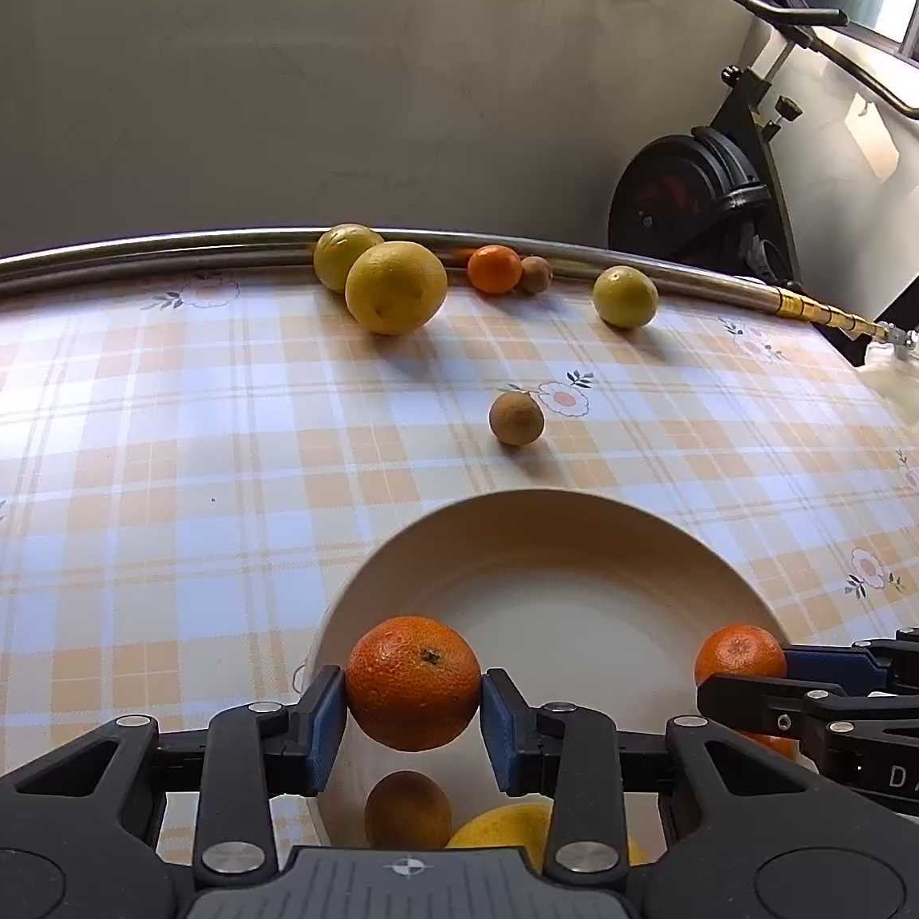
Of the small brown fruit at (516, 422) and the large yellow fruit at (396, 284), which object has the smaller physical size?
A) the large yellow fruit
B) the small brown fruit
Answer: B
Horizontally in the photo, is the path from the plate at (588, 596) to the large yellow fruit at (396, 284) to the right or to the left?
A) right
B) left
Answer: B
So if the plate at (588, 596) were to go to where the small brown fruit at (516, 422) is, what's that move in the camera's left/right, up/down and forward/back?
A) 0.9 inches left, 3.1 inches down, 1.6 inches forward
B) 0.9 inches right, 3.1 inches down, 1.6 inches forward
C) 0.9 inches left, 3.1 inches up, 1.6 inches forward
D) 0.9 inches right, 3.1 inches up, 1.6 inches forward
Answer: C
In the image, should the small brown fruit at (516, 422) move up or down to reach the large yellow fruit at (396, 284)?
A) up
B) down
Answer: A
